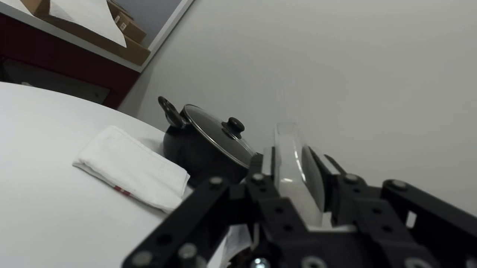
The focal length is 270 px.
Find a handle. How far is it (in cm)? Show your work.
Pixel: (174, 118)
Opposite edges: (158, 96), (181, 127)
Size in the image = sqrt((181 - 158)^2 + (127 - 96)^2) = 39 px
True size: about 7.8 cm
Depth = focal length * true size / size in the image = 270 * 7.8 / 39 = 54.0 cm
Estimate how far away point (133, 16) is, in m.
1.221
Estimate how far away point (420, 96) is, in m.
0.765
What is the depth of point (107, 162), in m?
0.414
